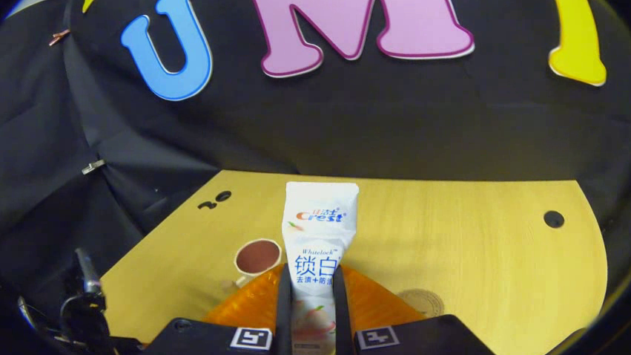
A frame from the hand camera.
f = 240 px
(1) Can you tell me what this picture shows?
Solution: A gripper holds a white Crest tube over a yellow wood-grain table with a cup on it, in front of a black backdrop with colorful letters.
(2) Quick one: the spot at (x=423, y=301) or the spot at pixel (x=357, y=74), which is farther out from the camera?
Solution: The spot at pixel (x=357, y=74).
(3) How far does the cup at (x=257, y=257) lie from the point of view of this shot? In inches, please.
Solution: 13.7 inches.
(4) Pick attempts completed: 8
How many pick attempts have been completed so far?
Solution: 8 pick attempts have been completed.
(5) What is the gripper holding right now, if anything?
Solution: A white Crest toothpaste tube
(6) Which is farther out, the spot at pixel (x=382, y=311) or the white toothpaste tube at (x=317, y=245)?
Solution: The white toothpaste tube at (x=317, y=245).
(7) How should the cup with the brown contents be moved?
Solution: Keep it upright and move slowly
